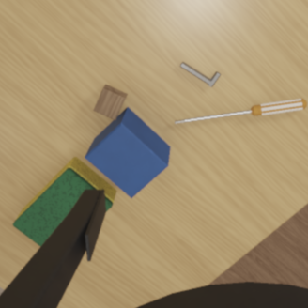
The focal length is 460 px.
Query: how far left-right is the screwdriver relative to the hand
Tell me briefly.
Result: Probably 5.6 cm to the right.
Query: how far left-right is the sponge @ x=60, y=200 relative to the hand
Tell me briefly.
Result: Probably 13.9 cm to the left.
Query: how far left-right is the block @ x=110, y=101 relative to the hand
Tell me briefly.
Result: Probably 8.6 cm to the left.
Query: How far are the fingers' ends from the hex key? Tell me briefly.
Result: Looks like 26.5 cm.
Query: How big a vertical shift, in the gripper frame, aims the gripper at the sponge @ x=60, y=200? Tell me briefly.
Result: 14.0 cm down.
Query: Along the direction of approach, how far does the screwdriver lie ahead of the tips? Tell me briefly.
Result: Still 25.9 cm.
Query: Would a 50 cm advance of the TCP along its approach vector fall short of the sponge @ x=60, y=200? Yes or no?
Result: No
